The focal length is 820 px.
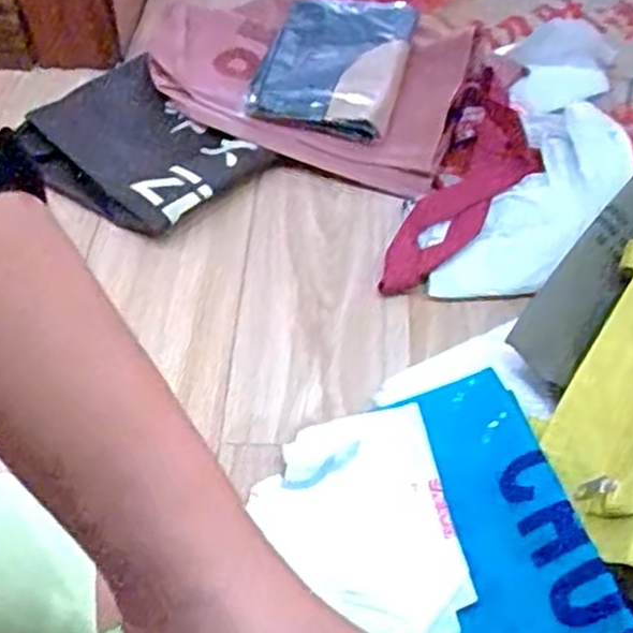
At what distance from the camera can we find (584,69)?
2.553ft

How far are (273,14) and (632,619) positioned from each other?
0.610 metres

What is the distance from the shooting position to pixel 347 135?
0.698m

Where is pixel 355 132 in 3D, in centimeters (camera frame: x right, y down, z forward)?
(3.3, -15.6, 69.7)

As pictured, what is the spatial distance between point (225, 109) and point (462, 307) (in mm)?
283

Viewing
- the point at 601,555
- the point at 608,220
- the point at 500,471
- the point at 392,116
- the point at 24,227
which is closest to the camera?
the point at 24,227

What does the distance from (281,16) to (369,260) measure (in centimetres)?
28.6

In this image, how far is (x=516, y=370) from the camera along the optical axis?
1.748 feet

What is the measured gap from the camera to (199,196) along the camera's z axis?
64.3cm

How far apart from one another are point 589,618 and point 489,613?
0.173 ft

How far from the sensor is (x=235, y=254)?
0.639 meters

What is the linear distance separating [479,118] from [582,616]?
0.444 m

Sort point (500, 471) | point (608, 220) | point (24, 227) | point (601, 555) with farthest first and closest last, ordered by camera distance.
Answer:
point (608, 220) > point (500, 471) > point (601, 555) > point (24, 227)

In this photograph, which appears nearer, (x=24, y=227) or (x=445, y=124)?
(x=24, y=227)

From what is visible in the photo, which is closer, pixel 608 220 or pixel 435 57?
pixel 608 220

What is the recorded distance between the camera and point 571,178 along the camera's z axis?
2.112 feet

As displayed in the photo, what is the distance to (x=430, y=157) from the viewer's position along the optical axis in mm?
685

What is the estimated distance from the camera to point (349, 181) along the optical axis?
2.266 feet

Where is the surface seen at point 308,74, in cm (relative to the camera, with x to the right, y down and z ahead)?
(-0.7, -21.4, 72.6)

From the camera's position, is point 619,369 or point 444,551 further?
point 619,369

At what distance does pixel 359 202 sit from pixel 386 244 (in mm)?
54

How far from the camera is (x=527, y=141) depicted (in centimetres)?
70.2

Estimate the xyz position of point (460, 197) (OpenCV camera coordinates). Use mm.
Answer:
(116, -95, 660)
